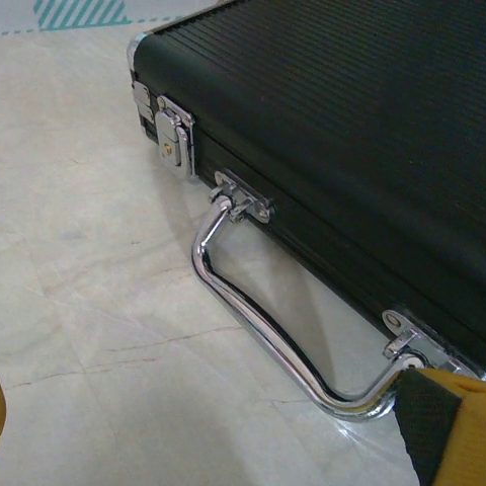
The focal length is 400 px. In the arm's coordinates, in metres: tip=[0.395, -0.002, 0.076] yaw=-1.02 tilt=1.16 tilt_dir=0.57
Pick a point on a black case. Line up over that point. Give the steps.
Black case: at (361, 122)
Spot straight below the gripper: (208, 458)
Error right in the image ≈ 0.062 m
Error up in the image ≈ 0.098 m
Image right, in the arm's axes = (cos(yaw), sin(yaw)) = (cos(-1.02), sin(-1.02)) = (0.523, -0.852)
Image up, in the arm's axes = (-sin(yaw), cos(yaw)) = (0.852, 0.523)
Move = error right × image right + error up × image up = 0.062 × (0.523, -0.852) + 0.098 × (0.852, 0.523) = (0.116, -0.002) m
Target = tip + move = (0.395, -0.002) + (0.116, -0.002) = (0.511, -0.004) m
Length of the move = √(0.116² + (-0.002)²) = 0.116 m
Lined up before moving (within 0.02 m)? 0.116 ≥ 0.02, so no
